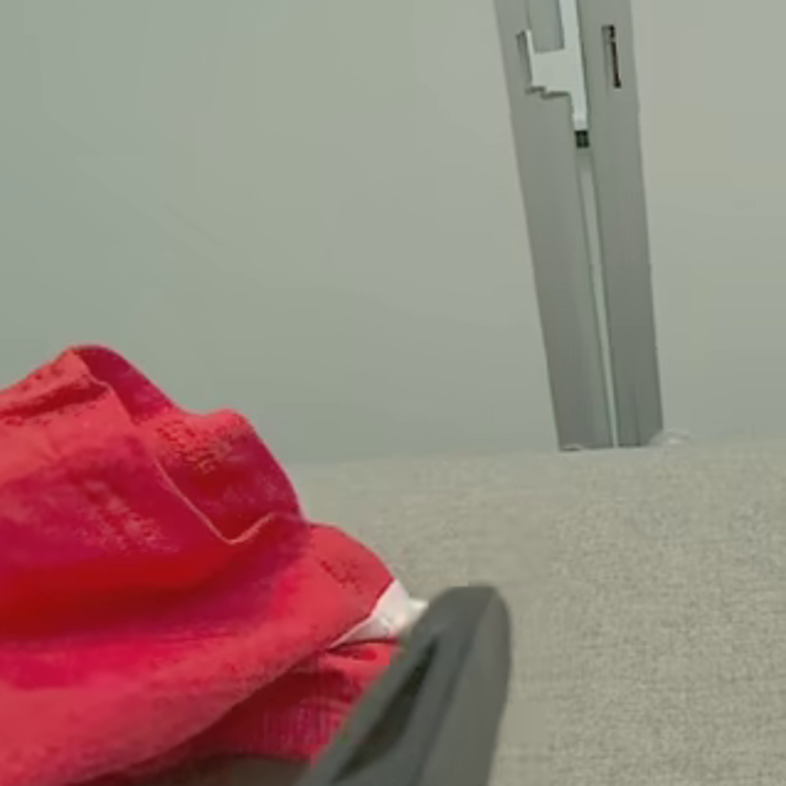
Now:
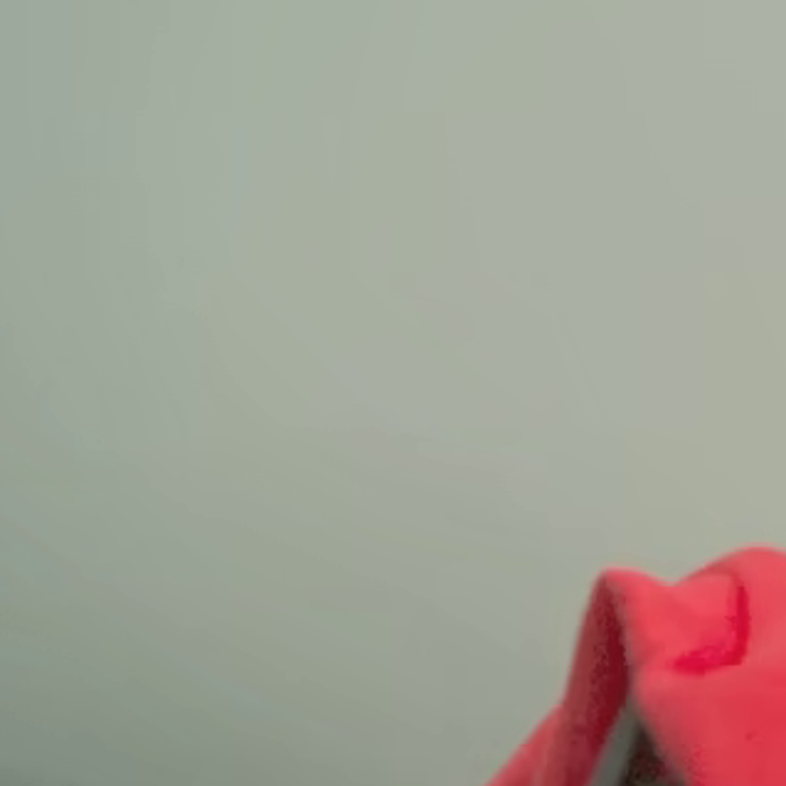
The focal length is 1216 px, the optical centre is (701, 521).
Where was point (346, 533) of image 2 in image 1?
[65, 245]
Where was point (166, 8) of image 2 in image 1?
out of view
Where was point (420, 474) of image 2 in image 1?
[109, 155]
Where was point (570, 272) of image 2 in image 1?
out of view
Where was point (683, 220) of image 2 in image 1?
out of view
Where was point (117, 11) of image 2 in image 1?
out of view
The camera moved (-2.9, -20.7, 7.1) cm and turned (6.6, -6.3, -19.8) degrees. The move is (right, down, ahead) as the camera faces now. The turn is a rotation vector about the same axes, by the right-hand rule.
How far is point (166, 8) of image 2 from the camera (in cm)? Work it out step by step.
In image 1: out of view, so can't triangulate
Depth by eye: about 67.4 cm
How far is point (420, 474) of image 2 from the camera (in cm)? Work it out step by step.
In image 1: (109, 155)
Lens distortion: small
Without the rotation = (109, 155) rotated by (-6.6, 6.3, 19.8) degrees = (403, 170)
Disparity in y = 170 - 474 = -304 px
Pixels from centre = 170 - 521 = -351 px
Depth = (focal length * move down - pixels from centre * move ahead) / disparity = (1216 * (-20.7) - (-351) * 7.1) / (-304) = (-25171.2 - (-2492.1)) / (-304) = -22679.1 / (-304) = 74.6 cm
